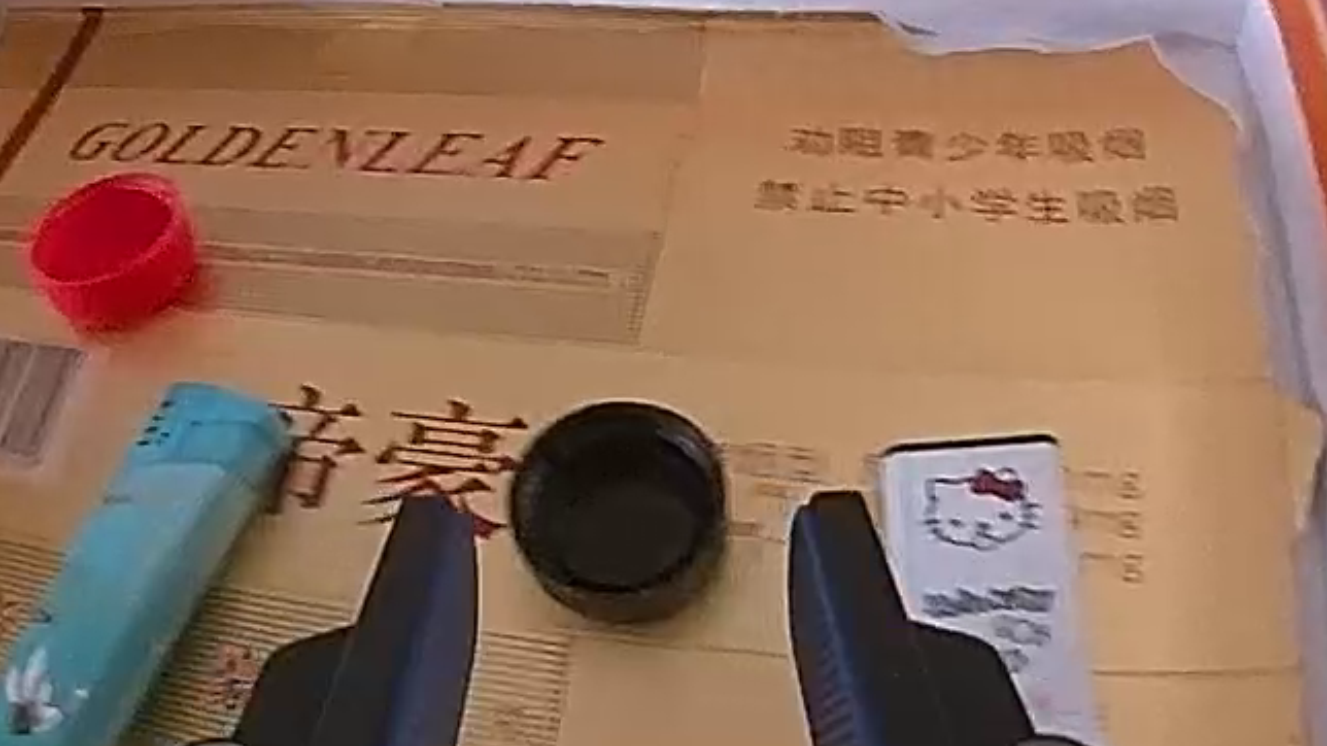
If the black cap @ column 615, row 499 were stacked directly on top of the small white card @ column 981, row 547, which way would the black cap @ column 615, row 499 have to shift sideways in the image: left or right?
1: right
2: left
1

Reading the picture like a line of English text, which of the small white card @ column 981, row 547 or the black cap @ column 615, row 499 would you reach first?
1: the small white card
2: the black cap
2

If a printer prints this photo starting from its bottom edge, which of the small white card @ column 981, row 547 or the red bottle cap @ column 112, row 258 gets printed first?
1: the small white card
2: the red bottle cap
1

